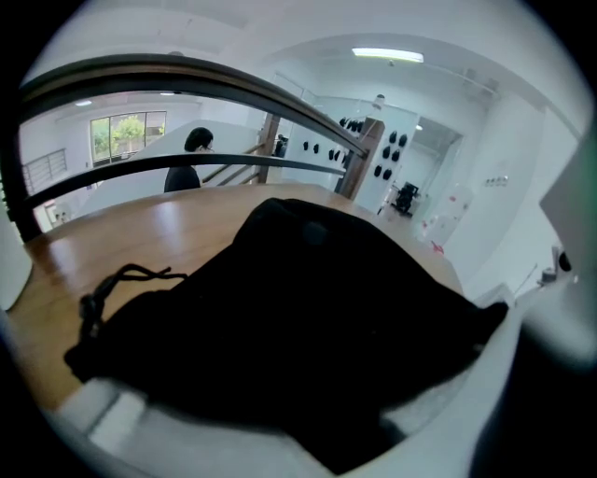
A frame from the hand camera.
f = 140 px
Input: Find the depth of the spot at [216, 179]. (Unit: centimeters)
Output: around 151.4 centimeters
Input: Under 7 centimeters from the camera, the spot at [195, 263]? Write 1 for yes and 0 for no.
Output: 0
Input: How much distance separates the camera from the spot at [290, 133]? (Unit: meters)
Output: around 3.119 meters
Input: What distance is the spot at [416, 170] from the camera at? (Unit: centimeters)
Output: around 302.2 centimeters
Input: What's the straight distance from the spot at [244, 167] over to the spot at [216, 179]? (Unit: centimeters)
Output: around 40.9 centimeters
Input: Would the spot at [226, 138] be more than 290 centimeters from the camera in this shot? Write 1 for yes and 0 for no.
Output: 0
